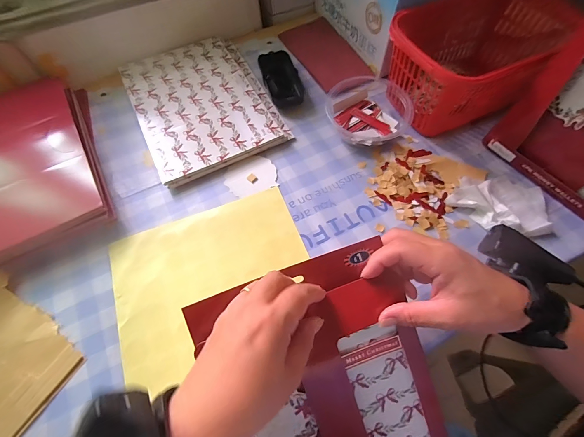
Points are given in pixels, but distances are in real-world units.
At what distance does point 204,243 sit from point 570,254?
1.401ft

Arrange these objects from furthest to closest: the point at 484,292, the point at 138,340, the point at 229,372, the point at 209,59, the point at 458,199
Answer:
the point at 209,59
the point at 458,199
the point at 138,340
the point at 484,292
the point at 229,372

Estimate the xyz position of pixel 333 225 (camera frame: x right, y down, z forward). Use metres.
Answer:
(0.052, 0.009, 0.372)

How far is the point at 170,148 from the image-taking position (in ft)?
1.344

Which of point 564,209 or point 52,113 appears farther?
point 52,113

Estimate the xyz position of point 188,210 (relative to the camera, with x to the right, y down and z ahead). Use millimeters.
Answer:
(-133, -11, 382)

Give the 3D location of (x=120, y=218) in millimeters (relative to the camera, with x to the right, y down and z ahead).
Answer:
(-218, 0, 376)

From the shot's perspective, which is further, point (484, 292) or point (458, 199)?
point (458, 199)

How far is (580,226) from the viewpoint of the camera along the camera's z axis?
0.367 meters

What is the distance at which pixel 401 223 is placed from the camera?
37.1cm

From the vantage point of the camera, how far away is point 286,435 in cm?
25.9

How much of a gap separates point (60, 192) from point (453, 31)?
0.611m

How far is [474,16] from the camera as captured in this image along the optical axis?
1.439ft

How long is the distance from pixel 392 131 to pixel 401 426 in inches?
13.48

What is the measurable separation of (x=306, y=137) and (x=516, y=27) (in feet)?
1.119

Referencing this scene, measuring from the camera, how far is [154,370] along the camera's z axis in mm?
293

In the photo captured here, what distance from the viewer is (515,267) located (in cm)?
26.9

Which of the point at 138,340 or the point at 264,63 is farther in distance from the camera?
the point at 264,63

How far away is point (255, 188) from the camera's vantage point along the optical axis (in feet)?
1.307

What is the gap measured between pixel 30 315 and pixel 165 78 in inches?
14.70

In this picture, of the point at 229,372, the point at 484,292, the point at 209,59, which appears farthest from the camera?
the point at 209,59

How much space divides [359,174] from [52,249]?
389mm

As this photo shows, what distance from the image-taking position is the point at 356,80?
447mm
